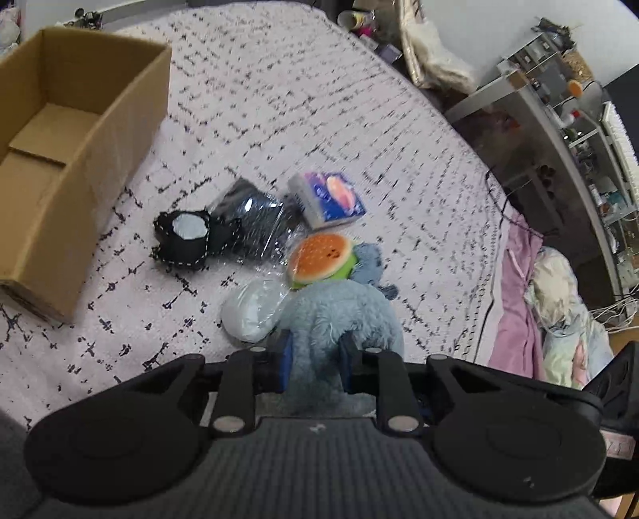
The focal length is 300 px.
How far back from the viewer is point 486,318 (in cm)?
37.9

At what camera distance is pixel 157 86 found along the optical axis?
0.163m

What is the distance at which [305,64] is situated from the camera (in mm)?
381

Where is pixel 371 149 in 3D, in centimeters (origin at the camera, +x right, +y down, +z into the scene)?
(7.2, -15.2, 36.3)

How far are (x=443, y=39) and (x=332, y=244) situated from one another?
1.015 m

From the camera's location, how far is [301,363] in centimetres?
13.2

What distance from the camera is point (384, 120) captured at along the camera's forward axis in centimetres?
41.8

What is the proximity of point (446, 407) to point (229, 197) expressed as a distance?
0.220 m

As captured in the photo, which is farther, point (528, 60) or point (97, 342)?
point (528, 60)

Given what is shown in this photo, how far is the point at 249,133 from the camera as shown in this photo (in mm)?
277

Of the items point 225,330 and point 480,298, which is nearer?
point 225,330

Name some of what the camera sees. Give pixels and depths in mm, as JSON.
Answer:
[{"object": "tissue pack", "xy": [330, 198], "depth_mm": 255}, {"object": "black pouch", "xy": [184, 240], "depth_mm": 189}, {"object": "burger squishy", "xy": [322, 260], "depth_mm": 222}, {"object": "bedspread", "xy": [280, 100], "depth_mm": 315}, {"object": "fluffy blue plush toy", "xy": [340, 315], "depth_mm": 144}, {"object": "white bagged ball", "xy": [252, 315], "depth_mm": 173}]

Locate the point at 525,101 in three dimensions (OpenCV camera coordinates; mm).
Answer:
(462, -364, 459)

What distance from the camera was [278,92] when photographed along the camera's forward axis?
32.0cm

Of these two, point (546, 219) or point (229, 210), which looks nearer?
point (229, 210)

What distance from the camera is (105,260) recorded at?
0.178 metres

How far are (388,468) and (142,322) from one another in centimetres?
18.4

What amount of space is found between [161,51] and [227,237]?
6.10 inches
